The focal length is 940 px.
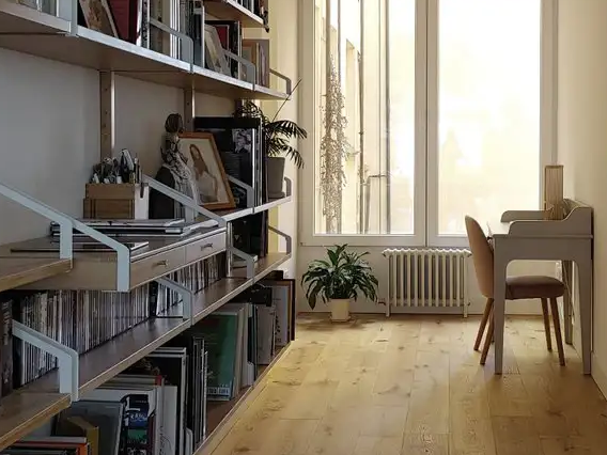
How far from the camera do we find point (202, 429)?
10.9ft

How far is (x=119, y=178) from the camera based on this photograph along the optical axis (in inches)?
113

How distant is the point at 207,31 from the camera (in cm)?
353

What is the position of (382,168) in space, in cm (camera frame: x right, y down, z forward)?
(61, -46, 719)

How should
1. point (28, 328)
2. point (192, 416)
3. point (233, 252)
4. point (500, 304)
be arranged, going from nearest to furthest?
point (28, 328)
point (192, 416)
point (233, 252)
point (500, 304)

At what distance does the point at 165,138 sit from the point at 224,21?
2.03 ft

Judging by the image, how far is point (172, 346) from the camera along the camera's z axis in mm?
3259

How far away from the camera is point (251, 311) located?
408 centimetres

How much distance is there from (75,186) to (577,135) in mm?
3891

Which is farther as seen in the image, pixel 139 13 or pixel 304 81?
pixel 304 81

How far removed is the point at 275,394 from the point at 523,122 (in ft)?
10.8

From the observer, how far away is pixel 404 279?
7042 mm

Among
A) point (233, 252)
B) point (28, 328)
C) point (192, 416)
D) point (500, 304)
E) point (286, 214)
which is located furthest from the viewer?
point (286, 214)

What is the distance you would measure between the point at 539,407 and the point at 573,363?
1080 mm

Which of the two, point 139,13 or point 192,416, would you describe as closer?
point 139,13

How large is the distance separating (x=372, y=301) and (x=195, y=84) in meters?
3.77

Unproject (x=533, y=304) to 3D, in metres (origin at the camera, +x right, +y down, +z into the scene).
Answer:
(1.74, 0.59, 7.03)

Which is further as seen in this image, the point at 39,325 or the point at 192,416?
the point at 192,416

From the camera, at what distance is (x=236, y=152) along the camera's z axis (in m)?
3.81

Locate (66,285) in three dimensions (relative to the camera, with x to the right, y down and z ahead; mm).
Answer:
(-527, 128, 2203)

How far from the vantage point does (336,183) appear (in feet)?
23.6

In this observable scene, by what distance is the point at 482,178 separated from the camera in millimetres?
7101

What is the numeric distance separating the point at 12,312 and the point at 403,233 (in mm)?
5196
